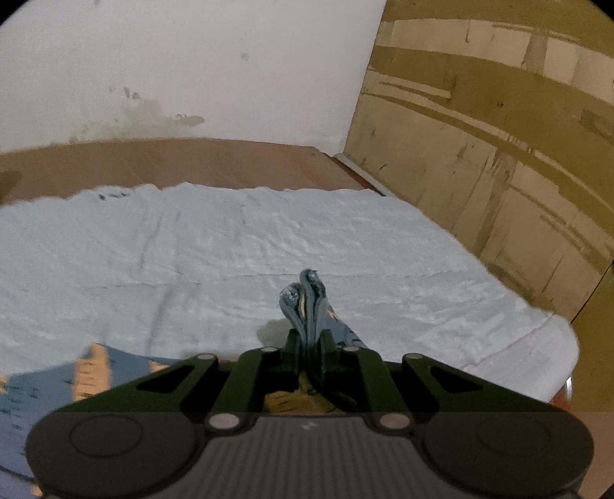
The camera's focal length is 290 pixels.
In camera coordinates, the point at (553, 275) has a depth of 21 in.
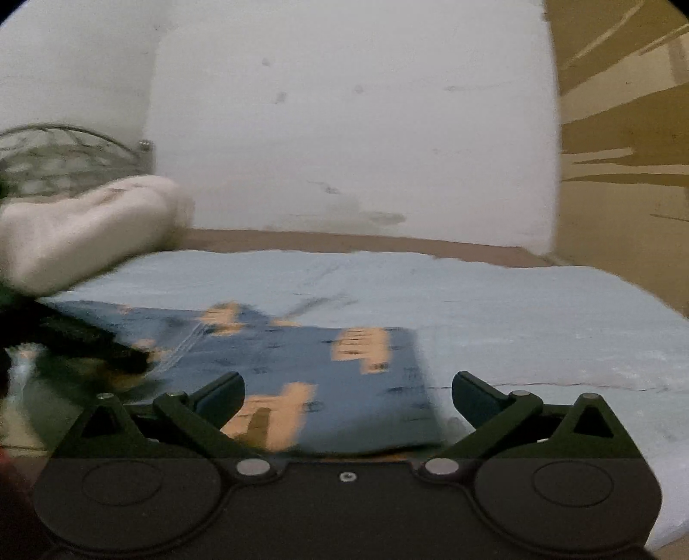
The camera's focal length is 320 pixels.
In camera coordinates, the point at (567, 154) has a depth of 43 in.
